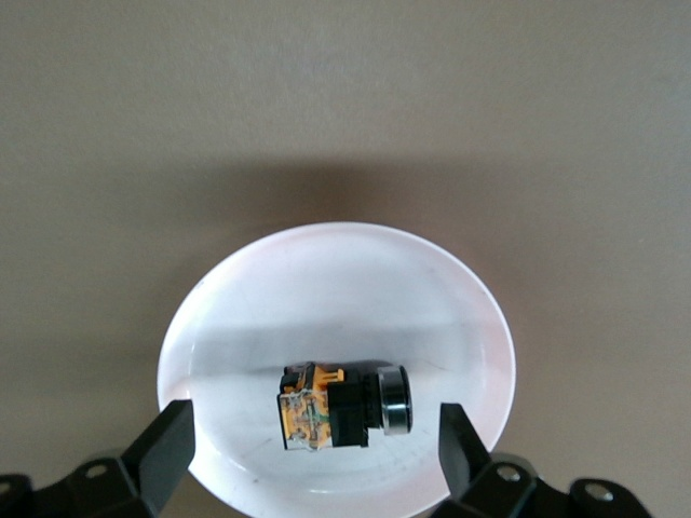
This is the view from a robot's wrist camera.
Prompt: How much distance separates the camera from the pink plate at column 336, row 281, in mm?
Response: Looks like 215 millimetres.

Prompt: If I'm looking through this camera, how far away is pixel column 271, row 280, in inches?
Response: Close to 8.3 inches.

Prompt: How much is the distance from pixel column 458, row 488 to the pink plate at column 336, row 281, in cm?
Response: Around 11.5 centimetres, point to point.

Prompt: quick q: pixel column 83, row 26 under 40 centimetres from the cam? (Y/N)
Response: Y

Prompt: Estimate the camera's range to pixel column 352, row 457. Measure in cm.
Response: Pixel column 352, row 457 sits about 24.9 centimetres away.

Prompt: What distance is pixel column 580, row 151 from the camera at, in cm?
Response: Close to 21.0 centimetres.

